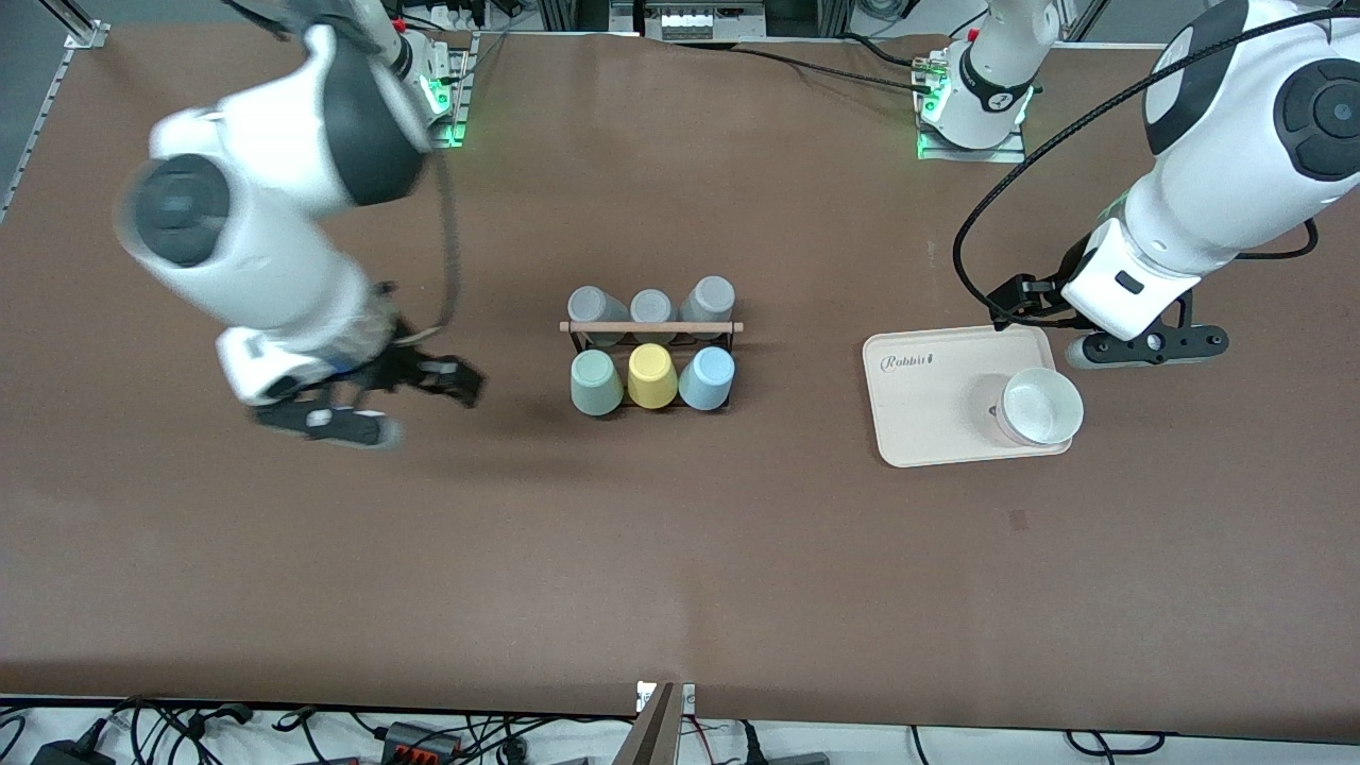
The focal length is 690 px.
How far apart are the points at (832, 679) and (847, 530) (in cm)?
21.0
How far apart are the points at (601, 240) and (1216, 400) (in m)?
1.04
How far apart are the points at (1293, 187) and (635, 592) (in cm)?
85.3
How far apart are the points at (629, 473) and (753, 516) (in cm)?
20.1
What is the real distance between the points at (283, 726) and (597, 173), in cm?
98.6
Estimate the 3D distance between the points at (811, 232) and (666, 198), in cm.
26.1
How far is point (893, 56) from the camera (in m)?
1.29
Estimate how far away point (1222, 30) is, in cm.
45.4
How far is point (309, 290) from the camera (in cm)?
47.3
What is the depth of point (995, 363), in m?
1.12
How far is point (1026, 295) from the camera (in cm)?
63.1
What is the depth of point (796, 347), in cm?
114.1
